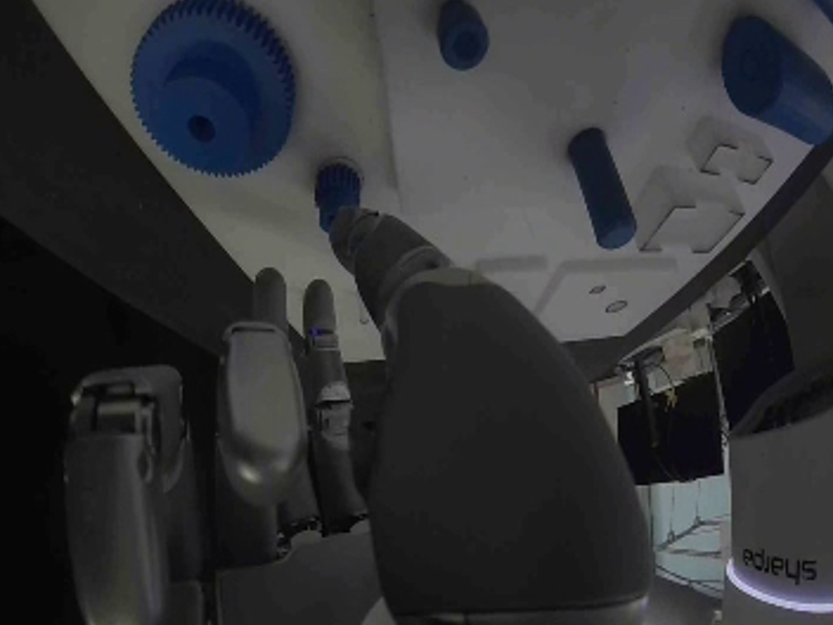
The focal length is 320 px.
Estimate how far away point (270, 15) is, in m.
0.077
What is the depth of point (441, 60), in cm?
8.2
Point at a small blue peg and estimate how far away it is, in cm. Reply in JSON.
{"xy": [337, 192], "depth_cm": 13.1}
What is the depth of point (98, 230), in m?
0.155
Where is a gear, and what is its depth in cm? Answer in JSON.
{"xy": [214, 69], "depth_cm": 7.6}
